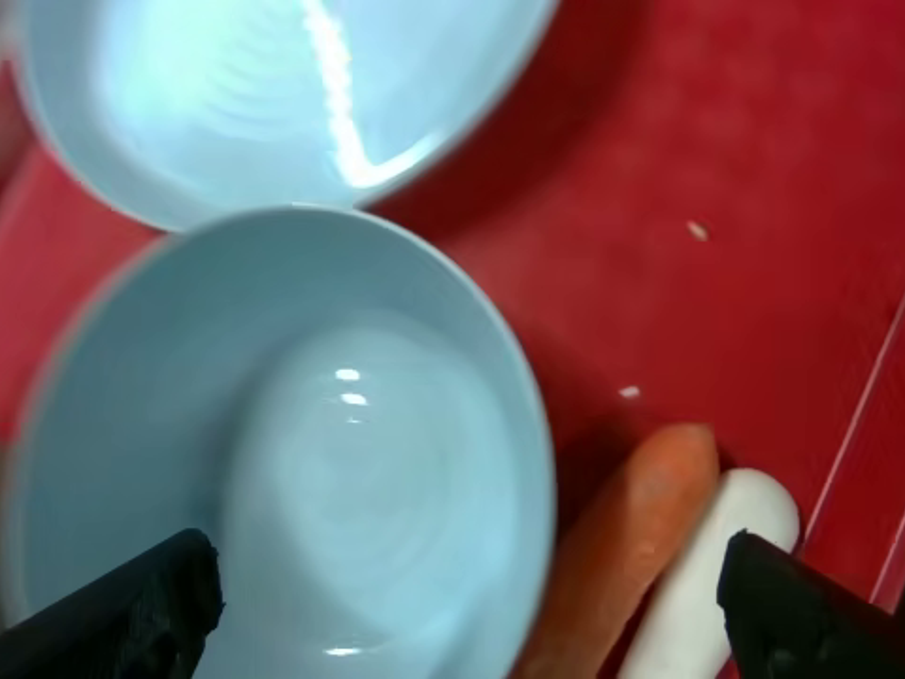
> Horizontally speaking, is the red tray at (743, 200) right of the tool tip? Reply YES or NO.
YES.
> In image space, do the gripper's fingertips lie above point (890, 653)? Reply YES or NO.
YES.
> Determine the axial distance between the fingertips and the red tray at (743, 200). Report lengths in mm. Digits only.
88
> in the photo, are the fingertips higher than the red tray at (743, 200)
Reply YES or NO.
NO.
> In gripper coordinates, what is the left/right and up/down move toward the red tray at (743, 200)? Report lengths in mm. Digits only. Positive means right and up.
(72, 38)
